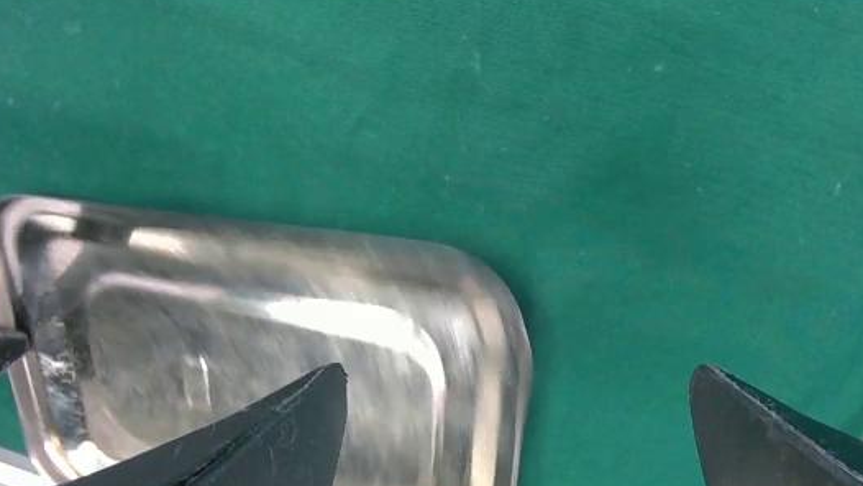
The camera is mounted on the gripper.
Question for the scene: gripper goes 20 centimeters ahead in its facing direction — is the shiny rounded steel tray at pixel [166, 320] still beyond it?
no
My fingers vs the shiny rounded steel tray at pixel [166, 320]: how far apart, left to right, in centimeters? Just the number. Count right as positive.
-15.4
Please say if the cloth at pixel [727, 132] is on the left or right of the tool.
right
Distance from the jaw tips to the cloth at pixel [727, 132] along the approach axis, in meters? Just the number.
0.099
